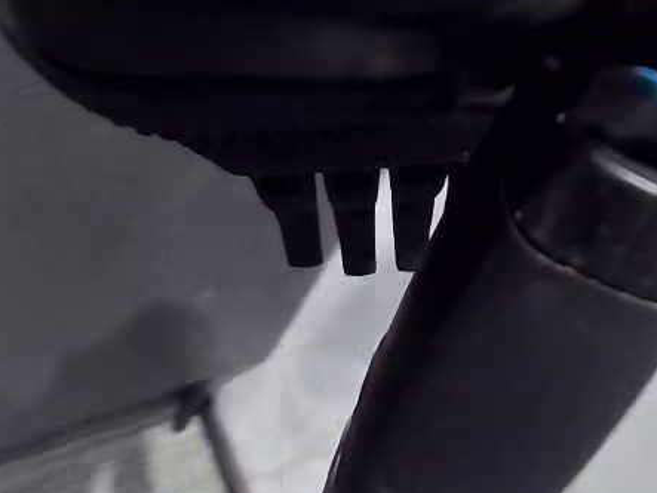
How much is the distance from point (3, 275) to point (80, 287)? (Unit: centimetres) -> Roughly 4.7cm in a straight line.
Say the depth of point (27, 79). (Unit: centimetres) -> About 23.6cm.
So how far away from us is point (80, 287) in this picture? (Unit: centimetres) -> About 36.9cm from the camera.
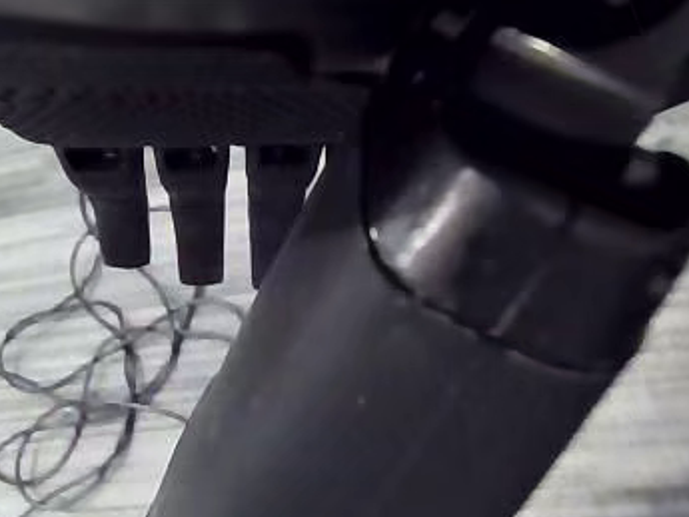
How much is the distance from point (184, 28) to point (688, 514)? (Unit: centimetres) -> Roughly 62.7cm in a straight line.
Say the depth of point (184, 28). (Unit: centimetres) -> About 5.5cm.
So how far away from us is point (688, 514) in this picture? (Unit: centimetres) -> About 54.5cm from the camera.
